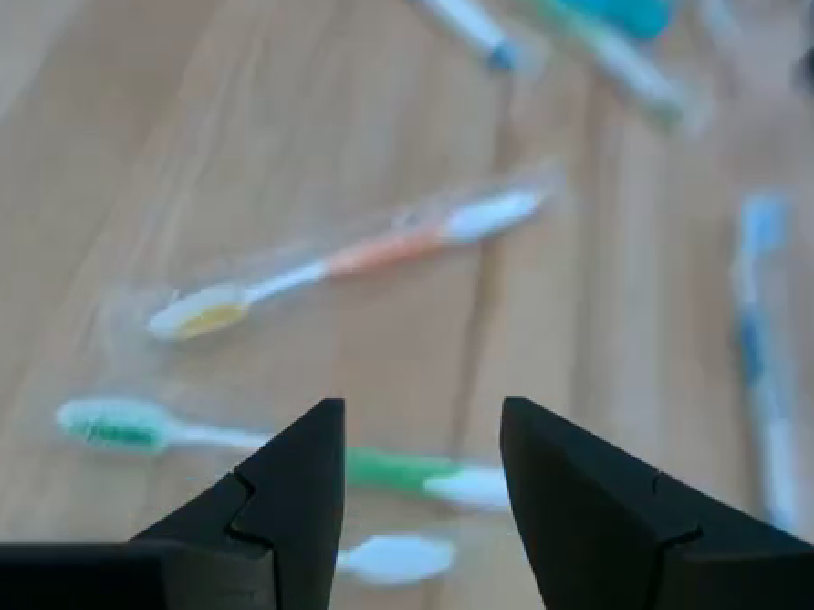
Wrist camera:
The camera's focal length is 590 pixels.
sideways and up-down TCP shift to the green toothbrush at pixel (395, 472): 0.1 cm to the left and 6.2 cm down
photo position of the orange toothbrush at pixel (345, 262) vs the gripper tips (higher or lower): Higher
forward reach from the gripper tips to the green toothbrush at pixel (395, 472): 7.2 cm
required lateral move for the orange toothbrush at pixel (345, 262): Left
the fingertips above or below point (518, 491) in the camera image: Above
